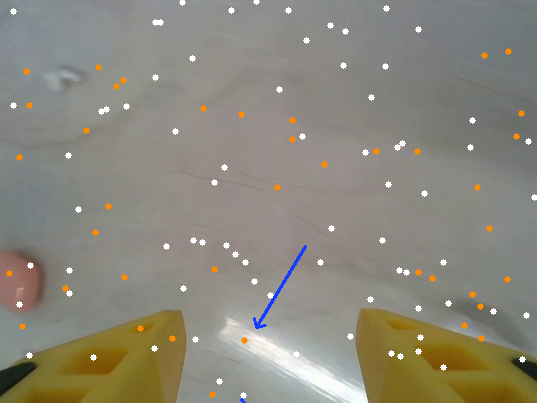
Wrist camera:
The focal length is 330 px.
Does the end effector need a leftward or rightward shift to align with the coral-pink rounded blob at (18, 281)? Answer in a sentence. From the hand's current position, the coral-pink rounded blob at (18, 281) is to the left.
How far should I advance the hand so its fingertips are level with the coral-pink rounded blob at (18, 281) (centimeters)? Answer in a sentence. Only counting the approach direction, the coral-pink rounded blob at (18, 281) is forward of the fingertip plane by 14.5 cm.
